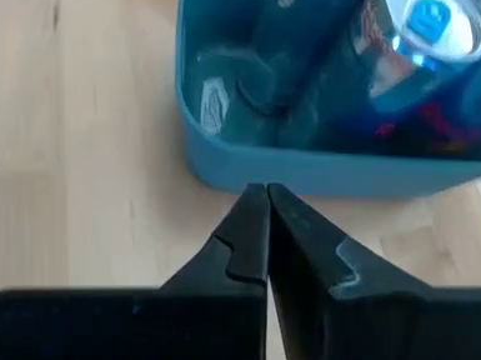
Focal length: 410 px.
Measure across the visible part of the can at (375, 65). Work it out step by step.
Real size: about 4.8 cm
Endpoints: (339, 41), (426, 99)
Size in the image = sqrt((426 - 339)^2 + (99 - 41)^2) = 105 px
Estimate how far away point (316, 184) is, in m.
0.231
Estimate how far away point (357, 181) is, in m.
0.225
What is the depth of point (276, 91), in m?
0.262
